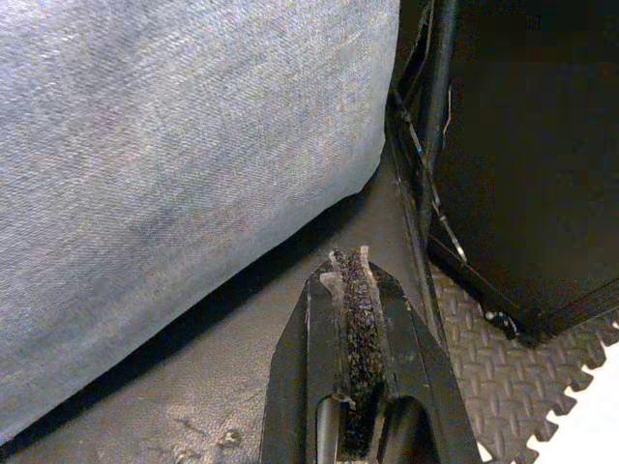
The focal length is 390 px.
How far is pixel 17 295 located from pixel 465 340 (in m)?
0.622

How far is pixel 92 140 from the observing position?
136 millimetres

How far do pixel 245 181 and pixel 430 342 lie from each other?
0.133m

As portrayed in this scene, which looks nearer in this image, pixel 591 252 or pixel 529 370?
pixel 591 252

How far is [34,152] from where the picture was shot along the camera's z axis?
0.129 m

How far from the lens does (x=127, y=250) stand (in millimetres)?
166

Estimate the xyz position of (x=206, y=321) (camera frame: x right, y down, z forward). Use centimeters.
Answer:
(-6.3, 5.8, 23.7)

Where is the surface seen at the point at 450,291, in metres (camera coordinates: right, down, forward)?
(0.240, 0.111, 0.665)

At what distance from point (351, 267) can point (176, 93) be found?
0.101m

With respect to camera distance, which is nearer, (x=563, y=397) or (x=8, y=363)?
(x=8, y=363)

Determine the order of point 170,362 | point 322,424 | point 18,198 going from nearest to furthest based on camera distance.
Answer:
point 322,424
point 18,198
point 170,362

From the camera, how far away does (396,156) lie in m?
0.309

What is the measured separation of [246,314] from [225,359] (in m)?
0.028

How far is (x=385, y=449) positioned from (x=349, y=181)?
0.201 meters

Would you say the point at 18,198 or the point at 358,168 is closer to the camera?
the point at 18,198

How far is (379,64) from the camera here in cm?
21.6

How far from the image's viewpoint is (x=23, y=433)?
20.7cm

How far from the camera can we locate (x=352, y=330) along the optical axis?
76 millimetres

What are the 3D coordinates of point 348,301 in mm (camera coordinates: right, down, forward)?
(8, 16, 82)

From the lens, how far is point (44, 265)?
0.487 feet

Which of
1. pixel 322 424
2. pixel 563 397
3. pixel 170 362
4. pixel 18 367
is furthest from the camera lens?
pixel 563 397

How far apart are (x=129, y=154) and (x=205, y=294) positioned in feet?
0.357

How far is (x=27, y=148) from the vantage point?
5.00 inches
